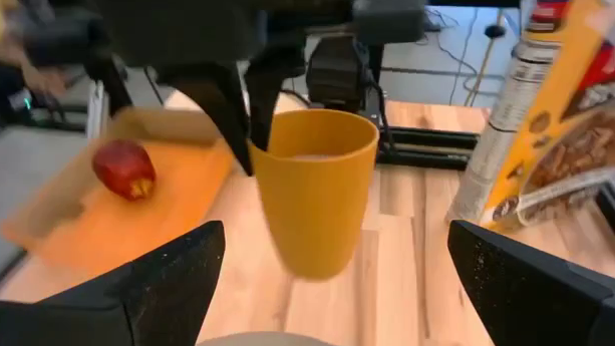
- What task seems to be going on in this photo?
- A robot gripper seems to be picking up or placing an orange cup at a table.
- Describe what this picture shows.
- Black robot grippers are around an orange cup over a wooden table, with a dark red, apple-like object in an open box on the left and a can and a yellow package on the right.
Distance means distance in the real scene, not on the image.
- Based on this photo, what's the distance between the point at (143, 131) and the point at (273, 45)?
- 46.2 centimeters
- I'm wondering how far the cup at (314, 190) is from the point at (60, 47).
- 13.4 centimeters
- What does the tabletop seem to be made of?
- Light wood
